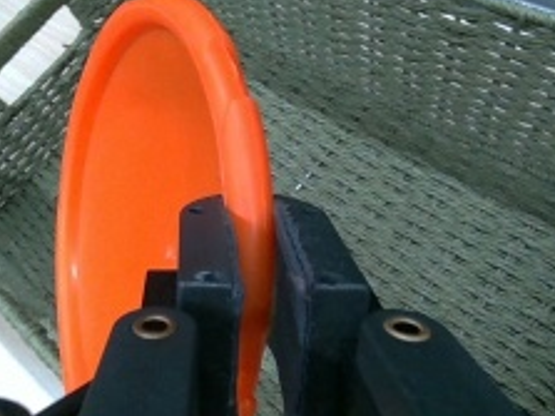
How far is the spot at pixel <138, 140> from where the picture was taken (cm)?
Looks like 19.8cm.

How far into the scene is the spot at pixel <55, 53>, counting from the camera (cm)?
The camera is 48.0cm from the spot at pixel <55, 53>.

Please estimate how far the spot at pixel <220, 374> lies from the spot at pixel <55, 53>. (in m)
Estimated: 0.482m.

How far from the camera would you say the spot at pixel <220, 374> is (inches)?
The camera is 2.9in from the spot at pixel <220, 374>.

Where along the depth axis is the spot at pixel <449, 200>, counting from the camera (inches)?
About 13.9in.

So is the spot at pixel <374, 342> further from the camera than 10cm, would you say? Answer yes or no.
no

